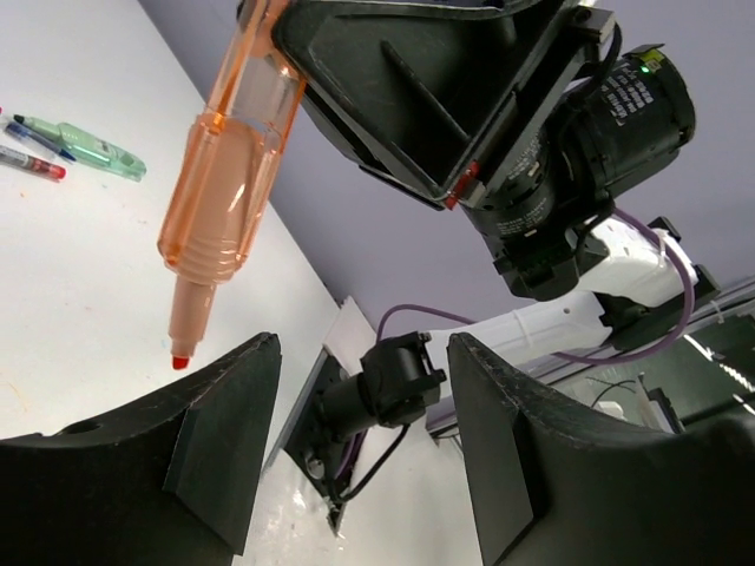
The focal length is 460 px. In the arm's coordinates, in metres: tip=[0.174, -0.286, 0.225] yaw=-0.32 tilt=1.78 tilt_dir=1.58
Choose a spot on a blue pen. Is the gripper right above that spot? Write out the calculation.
Blue pen: pixel (14, 129)
Spot straight below the gripper: left of the image
Error right in the image ≈ -0.170 m (measured in the arm's xy plane; from this camera angle, the point appears right of the landing spot)
Error up in the image ≈ 0.230 m
Image right, in the arm's axes = (cos(yaw), sin(yaw)) = (cos(-0.32), sin(-0.32)) = (0.949, -0.315)
Image up, in the arm's axes = (-sin(yaw), cos(yaw)) = (0.315, 0.949)
Move = error right · image right + error up · image up = -0.170 · (0.949, -0.315) + 0.230 · (0.315, 0.949) = (-0.089, 0.272) m
Target = tip + move = (0.174, -0.286) + (-0.089, 0.272) = (0.085, -0.014) m
Distance to move = √((-0.089)² + 0.272²) = 0.286 m
Lined up (within 0.02 m)? 0.286 ≥ 0.02, so no
